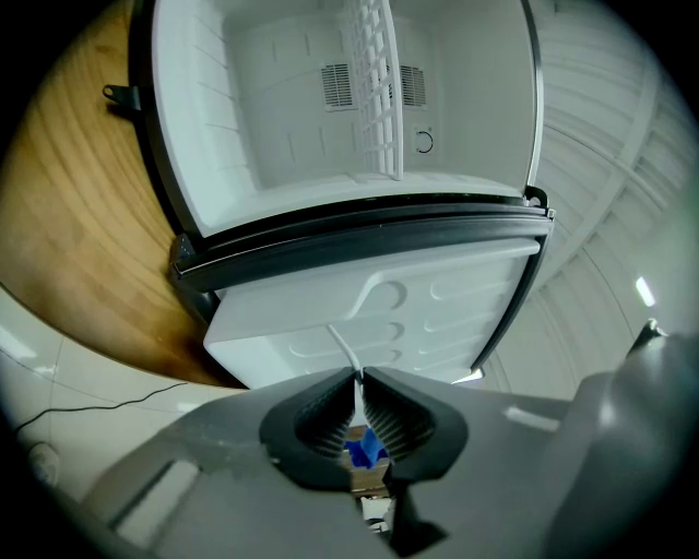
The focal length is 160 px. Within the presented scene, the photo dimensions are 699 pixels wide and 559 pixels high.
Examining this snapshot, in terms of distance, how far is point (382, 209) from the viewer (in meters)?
0.126

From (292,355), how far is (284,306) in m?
0.111

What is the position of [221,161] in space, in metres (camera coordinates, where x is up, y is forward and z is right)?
(0.160, 0.149, -0.174)

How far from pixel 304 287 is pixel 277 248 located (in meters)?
0.038

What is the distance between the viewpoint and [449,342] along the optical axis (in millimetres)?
229

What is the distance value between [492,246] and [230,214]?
0.919 ft

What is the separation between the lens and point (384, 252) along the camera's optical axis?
131 millimetres

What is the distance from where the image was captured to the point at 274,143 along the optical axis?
23.8 cm

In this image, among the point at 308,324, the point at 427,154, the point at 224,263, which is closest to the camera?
the point at 308,324

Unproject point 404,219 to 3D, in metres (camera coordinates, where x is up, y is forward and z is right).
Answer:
(0.053, 0.128, 0.041)

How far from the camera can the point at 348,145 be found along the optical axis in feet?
0.874

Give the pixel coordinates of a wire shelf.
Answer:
[371,87]

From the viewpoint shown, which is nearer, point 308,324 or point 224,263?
point 308,324

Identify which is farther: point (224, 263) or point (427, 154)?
point (427, 154)

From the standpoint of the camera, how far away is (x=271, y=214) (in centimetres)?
14.2

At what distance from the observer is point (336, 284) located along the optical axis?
0.394ft

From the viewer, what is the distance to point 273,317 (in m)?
0.105

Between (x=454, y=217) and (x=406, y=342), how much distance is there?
0.531 ft
